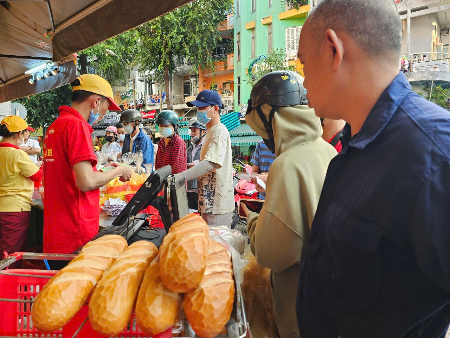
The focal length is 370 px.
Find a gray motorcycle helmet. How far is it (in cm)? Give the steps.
Position in the image: (276, 97)
Endpoints: (263, 138), (290, 71)
Size in the image = sqrt((290 - 263)**2 + (138 - 71)**2) = 72 px
Real size ~ 23.1 cm
Distance from the camera = focal length * real size / size in the image = 370 * 23.1 / 72 = 118.7 cm
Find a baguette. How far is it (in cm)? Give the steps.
Position in the image: (74, 283)
Endpoints: (35, 326), (118, 236)
Size in the image = sqrt((118 - 35)**2 + (326 - 236)**2) = 122 px
Real size ~ 28.2 cm
Distance from the camera = focal length * real size / size in the image = 370 * 28.2 / 122 = 85.5 cm
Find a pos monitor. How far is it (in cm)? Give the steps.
Position in the image: (144, 194)
Endpoints: (117, 225), (170, 166)
Size in the image = sqrt((170 - 117)**2 + (225 - 166)**2) = 79 px
Real size ~ 27.5 cm
Distance from the camera = focal length * real size / size in the image = 370 * 27.5 / 79 = 128.8 cm
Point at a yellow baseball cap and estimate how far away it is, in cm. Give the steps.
Position in the image: (96, 88)
Endpoints: (78, 76), (121, 109)
Size in the image = sqrt((121 - 78)**2 + (109 - 76)**2) = 54 px
Real size ~ 23.9 cm
Distance from the camera = focal length * real size / size in the image = 370 * 23.9 / 54 = 163.8 cm
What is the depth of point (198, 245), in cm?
85.3
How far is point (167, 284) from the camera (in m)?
0.822
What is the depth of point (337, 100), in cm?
87.0
